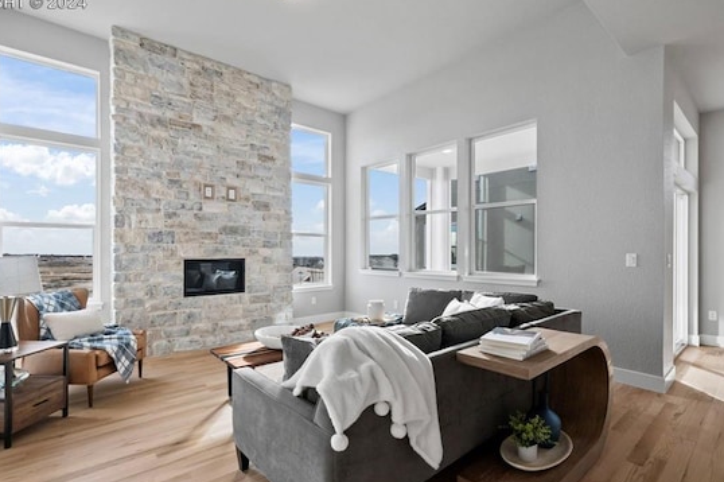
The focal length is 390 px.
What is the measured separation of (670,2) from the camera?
271 cm

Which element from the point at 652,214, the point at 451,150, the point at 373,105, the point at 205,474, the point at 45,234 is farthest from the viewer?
the point at 373,105

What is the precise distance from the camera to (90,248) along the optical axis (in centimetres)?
419

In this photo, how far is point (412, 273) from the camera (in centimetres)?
542

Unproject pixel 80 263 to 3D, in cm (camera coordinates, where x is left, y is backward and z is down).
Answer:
(306, -413, 24)

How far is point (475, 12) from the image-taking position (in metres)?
3.84

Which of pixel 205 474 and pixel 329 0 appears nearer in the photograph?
pixel 205 474

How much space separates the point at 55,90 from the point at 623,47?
543cm

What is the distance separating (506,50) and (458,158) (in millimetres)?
1231

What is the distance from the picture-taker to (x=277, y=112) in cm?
542

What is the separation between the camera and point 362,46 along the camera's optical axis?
14.7 feet

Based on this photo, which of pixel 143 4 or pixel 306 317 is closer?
pixel 143 4

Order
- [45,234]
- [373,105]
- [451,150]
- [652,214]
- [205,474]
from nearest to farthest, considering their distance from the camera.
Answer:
[205,474] → [652,214] → [45,234] → [451,150] → [373,105]

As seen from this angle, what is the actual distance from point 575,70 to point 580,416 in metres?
3.10

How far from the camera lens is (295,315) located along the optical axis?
5.94 metres

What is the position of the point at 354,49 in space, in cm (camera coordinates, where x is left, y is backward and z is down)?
(9, -454, -221)

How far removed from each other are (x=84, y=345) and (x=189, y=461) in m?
1.54

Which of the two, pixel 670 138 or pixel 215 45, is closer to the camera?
pixel 670 138

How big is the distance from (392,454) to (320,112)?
5595mm

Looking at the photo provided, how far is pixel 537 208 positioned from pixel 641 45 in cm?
156

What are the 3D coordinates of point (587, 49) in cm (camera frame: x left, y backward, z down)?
(-208, -369, -177)

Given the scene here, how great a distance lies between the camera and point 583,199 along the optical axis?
3.71m

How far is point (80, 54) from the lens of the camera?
4.11m
